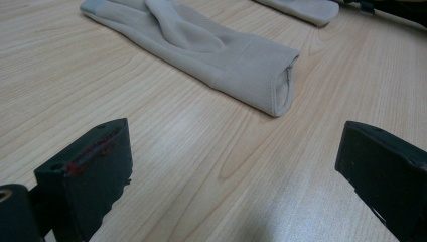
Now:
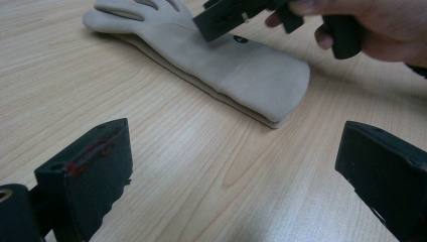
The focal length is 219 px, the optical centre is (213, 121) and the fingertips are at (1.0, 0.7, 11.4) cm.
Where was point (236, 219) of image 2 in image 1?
[232, 213]
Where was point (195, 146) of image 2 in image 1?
[190, 137]
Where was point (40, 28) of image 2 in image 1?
[27, 14]
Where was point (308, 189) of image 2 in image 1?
[309, 181]
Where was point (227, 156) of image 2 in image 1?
[223, 147]
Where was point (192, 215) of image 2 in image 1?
[186, 209]
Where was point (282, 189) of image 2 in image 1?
[282, 181]
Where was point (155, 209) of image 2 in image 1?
[146, 203]
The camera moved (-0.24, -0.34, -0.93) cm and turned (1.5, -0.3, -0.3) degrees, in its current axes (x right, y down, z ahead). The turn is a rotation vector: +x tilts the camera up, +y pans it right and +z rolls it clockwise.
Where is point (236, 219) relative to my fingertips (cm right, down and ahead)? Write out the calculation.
Match in image 1: (232, 213)
Lens distortion: small
With the camera's turn undone = (232, 213) rotated by (-1.5, 0.3, 0.3) degrees = (233, 220)
Parallax in x = 233 - 236 = -3 px, too small to triangulate
Depth ≈ 12.8 cm
Right of the camera = (x - centre x) × depth / focal length = (236 - 213) × 12.8 / 219 = 1.3 cm
Down from the camera = (y - centre y) × depth / focal length = (219 - 121) × 12.8 / 219 = 5.7 cm
Offset = (right, down, depth) - fingertips = (1.3, 5.7, 12.8) - (1.0, 0.7, 11.4) = (0.3, 5.0, 1.4) cm
Between the fingers? no
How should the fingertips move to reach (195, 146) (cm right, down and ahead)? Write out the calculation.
Match in image 1: (190, 137)
Lens distortion: small
With the camera's turn undone = (190, 137) rotated by (-1.5, 0.3, 0.3) degrees = (191, 143)
Parallax in x = 191 - 195 = -4 px, too small to triangulate
Depth ≈ 16.0 cm
Right of the camera = (x - centre x) × depth / focal length = (195 - 213) × 16.0 / 219 = -1.3 cm
Down from the camera = (y - centre y) × depth / focal length = (146 - 121) × 16.0 / 219 = 1.8 cm
Offset = (right, down, depth) - fingertips = (-1.3, 1.8, 16.0) - (1.0, 0.7, 11.4) = (-2.3, 1.1, 4.6) cm
Between the fingers? no
